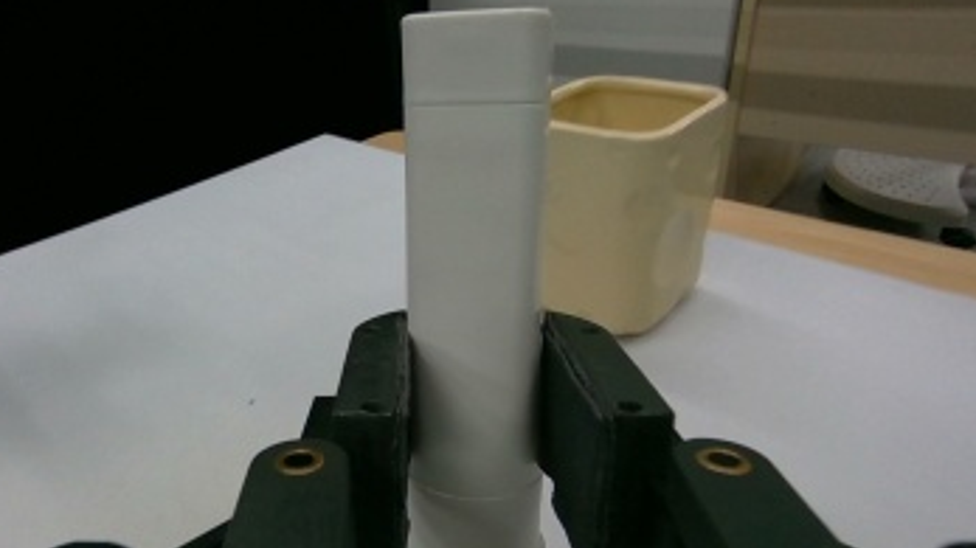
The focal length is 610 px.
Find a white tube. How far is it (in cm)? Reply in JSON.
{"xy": [479, 49], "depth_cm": 7.2}
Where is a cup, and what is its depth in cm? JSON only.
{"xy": [659, 141], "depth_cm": 24.9}
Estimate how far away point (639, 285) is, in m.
0.288
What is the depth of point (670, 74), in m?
1.349
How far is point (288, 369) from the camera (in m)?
0.328
